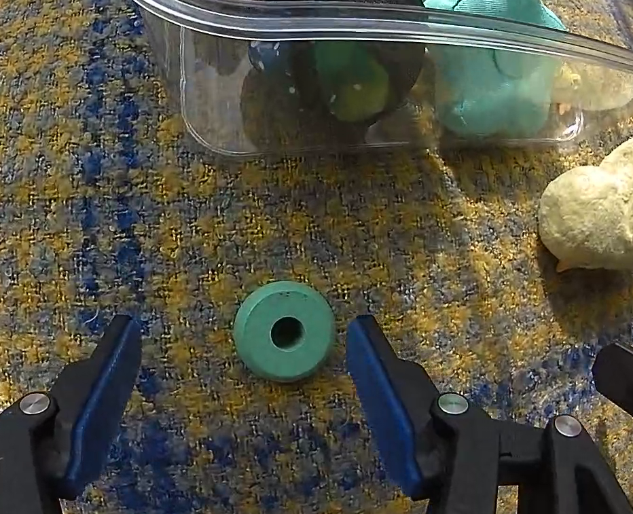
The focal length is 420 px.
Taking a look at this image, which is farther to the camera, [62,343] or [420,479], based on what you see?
[62,343]

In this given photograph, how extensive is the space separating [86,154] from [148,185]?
0.095 ft

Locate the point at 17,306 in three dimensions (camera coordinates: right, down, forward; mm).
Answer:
(-111, 22, 129)

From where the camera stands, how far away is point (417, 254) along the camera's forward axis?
16.2cm

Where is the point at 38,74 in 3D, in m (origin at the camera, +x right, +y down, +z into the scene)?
(-0.117, -0.077, 0.137)

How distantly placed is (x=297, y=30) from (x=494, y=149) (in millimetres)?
124

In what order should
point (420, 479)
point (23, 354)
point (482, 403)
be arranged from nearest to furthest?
point (420, 479) → point (23, 354) → point (482, 403)

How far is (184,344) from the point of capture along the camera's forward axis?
14.1 cm

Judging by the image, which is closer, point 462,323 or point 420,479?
point 420,479

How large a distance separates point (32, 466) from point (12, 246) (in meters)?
0.111

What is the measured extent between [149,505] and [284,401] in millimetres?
67

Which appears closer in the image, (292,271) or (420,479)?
(420,479)

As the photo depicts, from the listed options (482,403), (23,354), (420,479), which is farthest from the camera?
(482,403)

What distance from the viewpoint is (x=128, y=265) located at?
0.458 ft

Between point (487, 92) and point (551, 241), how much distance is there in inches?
2.70

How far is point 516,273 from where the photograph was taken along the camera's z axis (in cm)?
17.1

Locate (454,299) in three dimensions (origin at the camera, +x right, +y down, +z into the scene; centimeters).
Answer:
(5.6, 1.8, 16.3)

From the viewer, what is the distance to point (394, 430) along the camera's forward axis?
82mm

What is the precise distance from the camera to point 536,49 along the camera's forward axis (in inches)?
4.34

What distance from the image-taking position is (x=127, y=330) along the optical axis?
0.100 metres

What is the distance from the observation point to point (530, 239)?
17.5 centimetres

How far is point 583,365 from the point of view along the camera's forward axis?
0.176 metres

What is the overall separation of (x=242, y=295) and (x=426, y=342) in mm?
73
